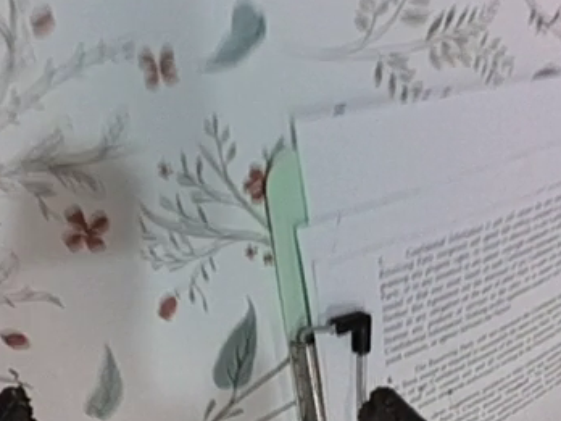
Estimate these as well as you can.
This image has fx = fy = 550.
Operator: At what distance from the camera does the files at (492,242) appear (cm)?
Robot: 21.8 cm from the camera.
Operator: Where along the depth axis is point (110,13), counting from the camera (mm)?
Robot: The depth is 153 mm.
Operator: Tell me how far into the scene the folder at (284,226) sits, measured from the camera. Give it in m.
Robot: Estimated at 0.183 m.
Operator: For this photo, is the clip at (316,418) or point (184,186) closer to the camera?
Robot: That's point (184,186).
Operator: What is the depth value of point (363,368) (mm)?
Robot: 199 mm or so.
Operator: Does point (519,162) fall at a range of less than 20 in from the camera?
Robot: yes
